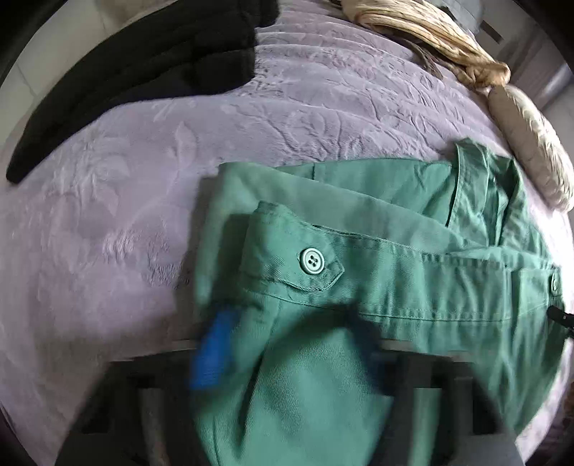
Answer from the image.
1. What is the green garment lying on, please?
A crumpled lilac fabric surface, like a bed sheet
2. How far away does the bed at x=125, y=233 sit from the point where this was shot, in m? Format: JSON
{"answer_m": 0.123}
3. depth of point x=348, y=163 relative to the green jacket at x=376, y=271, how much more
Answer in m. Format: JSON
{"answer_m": 0.036}
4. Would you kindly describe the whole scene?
A green garment with a pale button lies on crumpled lilac fabric that looks like a bed sheet. Blurry dark shapes, apparently parts of a gripper, appear along the bottom, with a hint of blue on one of them. There is a black object at the upper left, and tan and whitish items are at the upper right.
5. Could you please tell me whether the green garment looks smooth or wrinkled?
The green garment looks wrinkled, with several visible creases.
